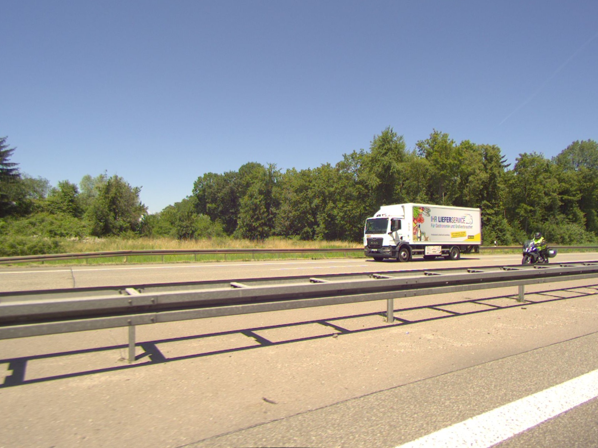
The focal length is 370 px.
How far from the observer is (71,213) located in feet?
165

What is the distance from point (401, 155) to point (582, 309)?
164ft

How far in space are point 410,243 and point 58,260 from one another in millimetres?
20378

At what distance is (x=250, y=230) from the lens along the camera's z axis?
7110cm

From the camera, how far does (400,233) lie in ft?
77.4

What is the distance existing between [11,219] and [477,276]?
5488cm

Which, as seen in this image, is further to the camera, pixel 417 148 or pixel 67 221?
pixel 417 148

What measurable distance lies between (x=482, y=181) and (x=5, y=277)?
7697 cm

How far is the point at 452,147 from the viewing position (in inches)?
2255

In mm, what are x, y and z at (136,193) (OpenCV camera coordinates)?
(-27995, -5030, 62252)

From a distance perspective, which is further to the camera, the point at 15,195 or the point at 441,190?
the point at 441,190

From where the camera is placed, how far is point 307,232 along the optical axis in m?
76.9

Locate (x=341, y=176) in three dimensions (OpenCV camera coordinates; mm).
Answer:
(8159, -8795, 72064)

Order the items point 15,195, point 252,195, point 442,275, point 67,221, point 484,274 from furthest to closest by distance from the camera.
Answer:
point 252,195 → point 15,195 → point 67,221 → point 484,274 → point 442,275

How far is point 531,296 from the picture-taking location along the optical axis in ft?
27.8

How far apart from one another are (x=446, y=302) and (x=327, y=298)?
376 cm

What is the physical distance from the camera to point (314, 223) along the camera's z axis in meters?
75.3

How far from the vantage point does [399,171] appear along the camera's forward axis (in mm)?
64618

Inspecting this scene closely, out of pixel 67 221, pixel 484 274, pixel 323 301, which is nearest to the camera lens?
pixel 323 301

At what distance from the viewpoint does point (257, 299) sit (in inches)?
175

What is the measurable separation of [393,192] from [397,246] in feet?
128

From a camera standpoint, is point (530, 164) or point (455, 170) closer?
point (455, 170)

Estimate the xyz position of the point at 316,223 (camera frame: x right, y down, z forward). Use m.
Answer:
(3.71, -0.18, 78.24)
